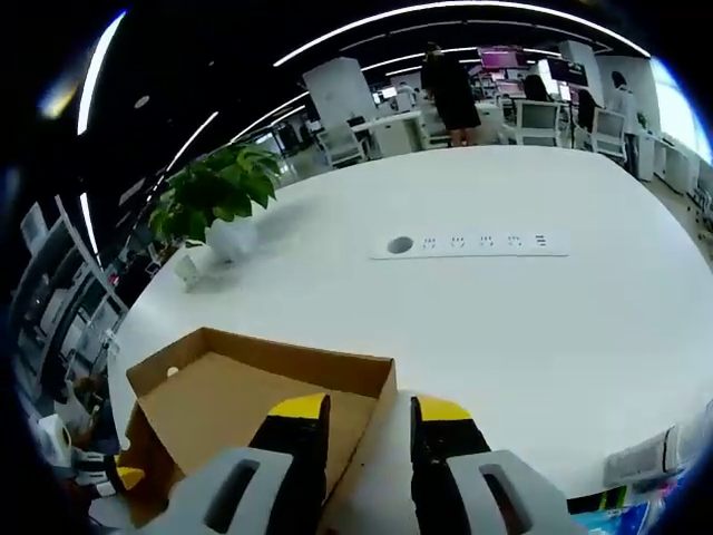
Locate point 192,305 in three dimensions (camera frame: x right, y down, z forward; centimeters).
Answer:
(-46.6, 5.3, 50.1)

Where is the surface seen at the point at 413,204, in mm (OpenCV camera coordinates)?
(97, -170, 465)

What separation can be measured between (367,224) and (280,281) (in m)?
0.203

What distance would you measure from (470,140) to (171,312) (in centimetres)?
285.4

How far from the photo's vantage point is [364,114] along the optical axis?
4220 millimetres

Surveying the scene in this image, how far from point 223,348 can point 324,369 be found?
0.182 m

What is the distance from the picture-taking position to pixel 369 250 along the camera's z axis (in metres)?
0.391

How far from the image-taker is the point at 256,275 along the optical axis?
1.548 feet

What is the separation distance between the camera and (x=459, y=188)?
0.462 meters

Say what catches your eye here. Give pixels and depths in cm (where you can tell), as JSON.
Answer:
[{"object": "white power strip", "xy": [468, 244], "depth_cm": 32.2}, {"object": "lid", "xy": [240, 407]}]

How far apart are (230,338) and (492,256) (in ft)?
1.192

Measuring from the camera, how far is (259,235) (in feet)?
2.170

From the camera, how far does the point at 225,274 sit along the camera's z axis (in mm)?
548

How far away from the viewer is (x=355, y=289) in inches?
13.07

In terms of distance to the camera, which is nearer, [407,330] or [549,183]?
[407,330]

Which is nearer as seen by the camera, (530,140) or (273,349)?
(273,349)

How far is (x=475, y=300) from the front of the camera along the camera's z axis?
0.823 feet

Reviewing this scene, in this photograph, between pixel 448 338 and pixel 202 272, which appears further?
pixel 202 272
